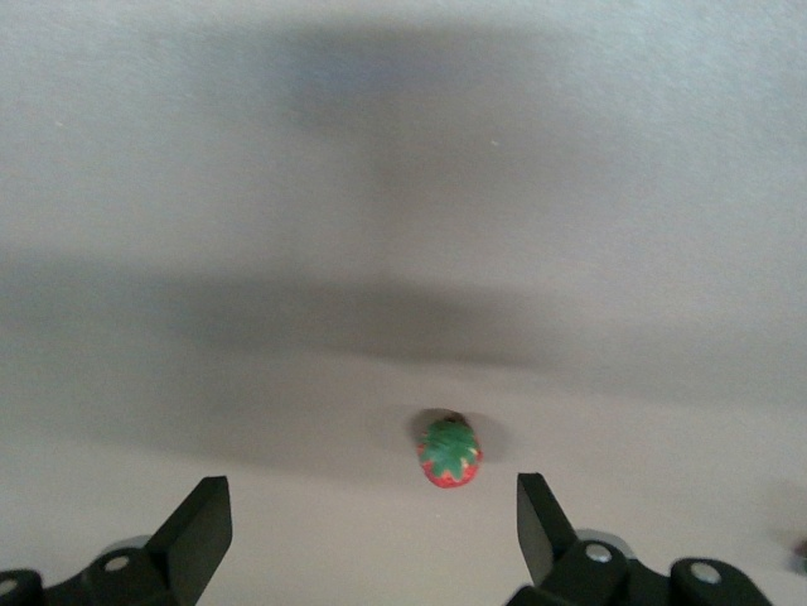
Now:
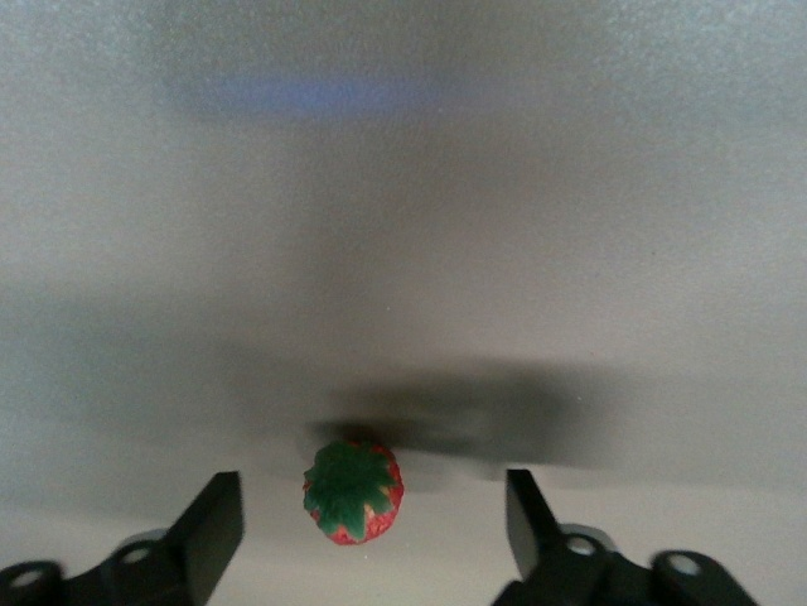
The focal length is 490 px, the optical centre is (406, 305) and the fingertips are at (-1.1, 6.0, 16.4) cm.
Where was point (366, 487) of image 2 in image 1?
[461, 448]
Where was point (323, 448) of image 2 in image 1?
[433, 422]
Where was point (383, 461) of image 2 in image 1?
[471, 433]
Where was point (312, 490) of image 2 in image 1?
[428, 446]
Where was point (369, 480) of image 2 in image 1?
[463, 443]
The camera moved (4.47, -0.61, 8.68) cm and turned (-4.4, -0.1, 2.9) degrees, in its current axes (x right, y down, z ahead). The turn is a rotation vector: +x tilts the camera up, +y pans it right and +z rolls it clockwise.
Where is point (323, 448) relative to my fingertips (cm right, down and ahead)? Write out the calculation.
In image 1: (433, 422)
Lens distortion: small
Corrected for the turn = (433, 422) rotated by (4.4, 0.1, -2.9) degrees = (438, 381)
Parallax in x = 438 - 323 = 115 px
Pixels from centre = 438 - 406 = 32 px
Depth = (focal length * move right - pixels from centre * move ahead) / parallax = (490 * 4.47 - 32 * 8.68) / 115 = (2190.3 - 277.76) / 115 = 1912.54 / 115 = 16.6 cm
Right of the camera = (x - centre x) * depth / focal length = (323 - 406) * 16.6 / 490 = -2.8 cm
Down from the camera = (y - centre y) * depth / focal length = (448 - 305) * 16.6 / 490 = 4.8 cm
From the fingertips = (right, down, depth) - fingertips = (-2.8, 4.8, 16.6) - (-1.1, 6.0, 16.4) = (-1.7, -1.2, 0.2) cm
Would closing now pinch that exact spot? maybe
